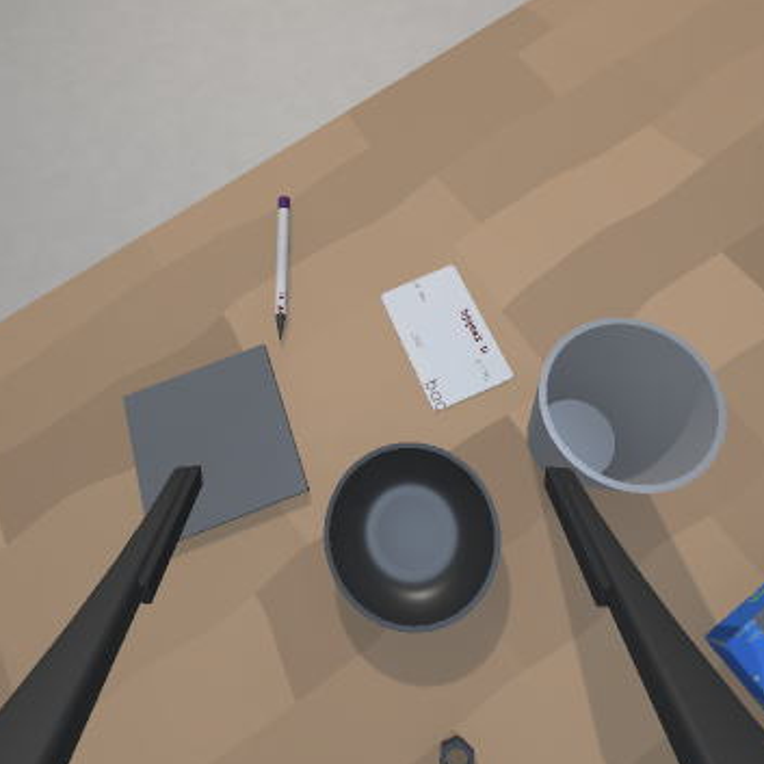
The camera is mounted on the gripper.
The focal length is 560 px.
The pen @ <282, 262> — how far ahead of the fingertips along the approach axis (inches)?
10.3
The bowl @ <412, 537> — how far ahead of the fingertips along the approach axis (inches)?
5.5
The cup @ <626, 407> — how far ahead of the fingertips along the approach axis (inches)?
6.2
